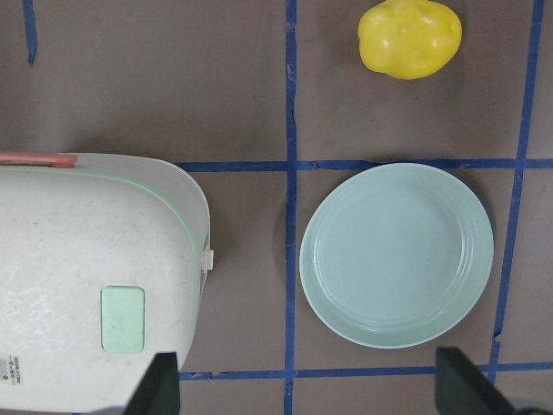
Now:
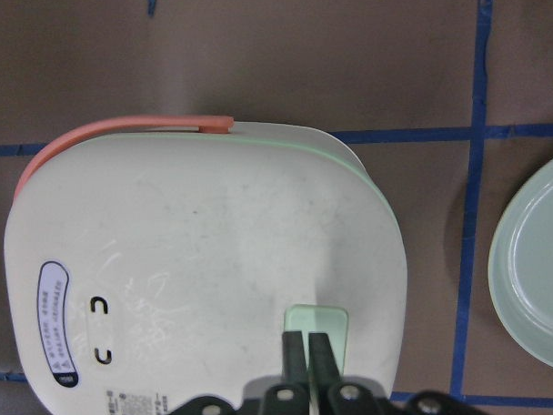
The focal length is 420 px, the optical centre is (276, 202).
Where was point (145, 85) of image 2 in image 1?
[26, 119]
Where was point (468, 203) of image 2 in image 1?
[288, 218]
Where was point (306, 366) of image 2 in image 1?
on the gripper
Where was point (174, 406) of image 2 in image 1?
[23, 364]
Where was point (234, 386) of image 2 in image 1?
[66, 346]
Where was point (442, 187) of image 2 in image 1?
[268, 206]
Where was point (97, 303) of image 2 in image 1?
out of view
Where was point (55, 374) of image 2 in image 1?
out of view
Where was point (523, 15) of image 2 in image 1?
[317, 82]
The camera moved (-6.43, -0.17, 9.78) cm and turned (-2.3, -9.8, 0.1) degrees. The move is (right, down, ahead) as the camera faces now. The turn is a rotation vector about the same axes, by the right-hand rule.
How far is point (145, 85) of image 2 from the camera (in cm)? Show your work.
In image 1: (26, 119)
Lens distortion: small
With the camera's turn undone = (26, 119) rotated by (2.3, 9.8, -0.1) degrees = (113, 109)
Shift in x = 113 - 145 = -32 px
Pixels from centre = 113 - 276 = -163 px
Depth = (focal length × move right - pixels from centre × move ahead) / shift = (420 × (-6.43) - (-163) × 9.78) / (-32) = (-2700.6 - (-1594.14)) / (-32) = -1106.46 / (-32) = 34.6 cm
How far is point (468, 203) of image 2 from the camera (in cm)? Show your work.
In image 1: (288, 218)
Lens distortion: small
With the camera's turn undone = (288, 218) rotated by (2.3, 9.8, -0.1) degrees = (361, 201)
Shift in x = 361 - 468 = -107 px
Pixels from centre = 361 - 276 = 85 px
Depth = (focal length × move right - pixels from centre × move ahead) / shift = (420 × (-6.43) - 85 × 9.78) / (-107) = (-2700.6 - 831.3) / (-107) = -3531.9 / (-107) = 33.0 cm
